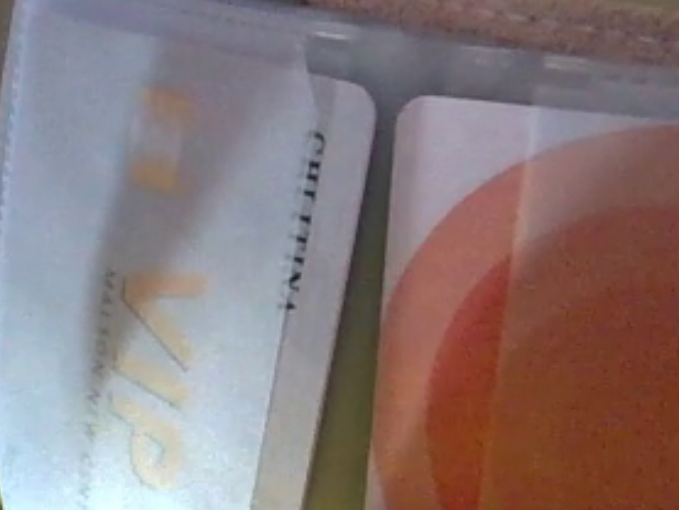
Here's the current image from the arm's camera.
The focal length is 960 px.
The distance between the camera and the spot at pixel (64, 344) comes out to 0.13 m.
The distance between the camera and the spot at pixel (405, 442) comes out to 0.10 m.
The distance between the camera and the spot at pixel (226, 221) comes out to 0.11 m.
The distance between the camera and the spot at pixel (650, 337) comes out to 0.08 m.
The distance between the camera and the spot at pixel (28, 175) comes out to 0.13 m.
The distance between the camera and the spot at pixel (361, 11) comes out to 0.10 m.
